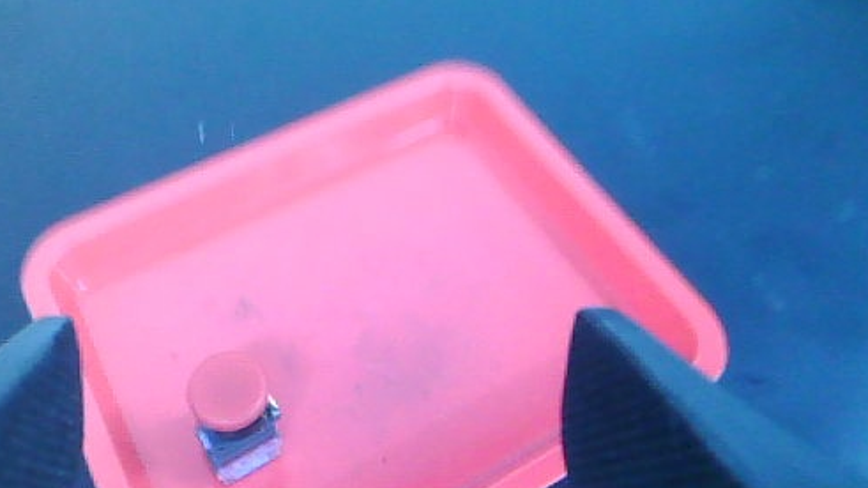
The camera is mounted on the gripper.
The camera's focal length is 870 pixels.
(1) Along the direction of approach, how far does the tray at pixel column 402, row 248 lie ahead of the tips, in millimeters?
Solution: The tray at pixel column 402, row 248: 383 mm.
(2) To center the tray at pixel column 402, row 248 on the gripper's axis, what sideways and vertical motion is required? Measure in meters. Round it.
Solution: It's 0.05 m right and 0.19 m down.
